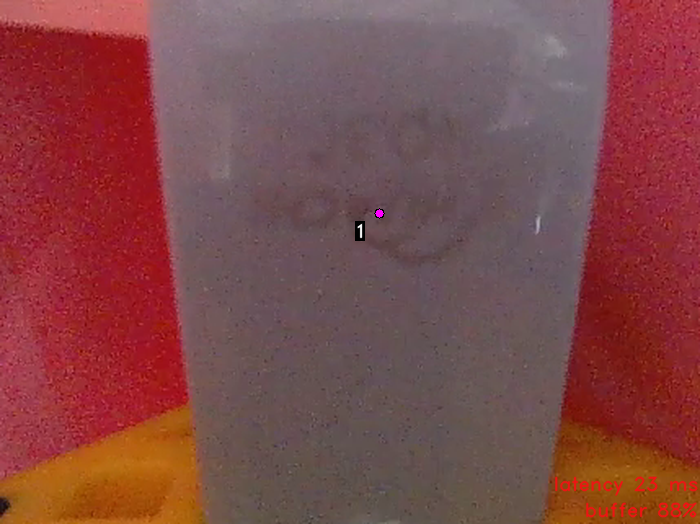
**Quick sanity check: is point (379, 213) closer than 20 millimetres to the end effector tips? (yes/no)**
no

